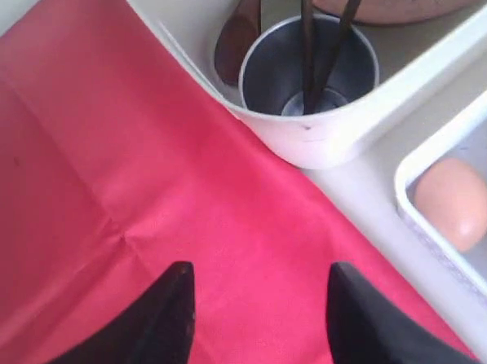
**Does the end effector need a leftward or rightward shift to align with the red cloth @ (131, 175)?**
left

**The red cloth — depth? [mm] Just the number.**
318

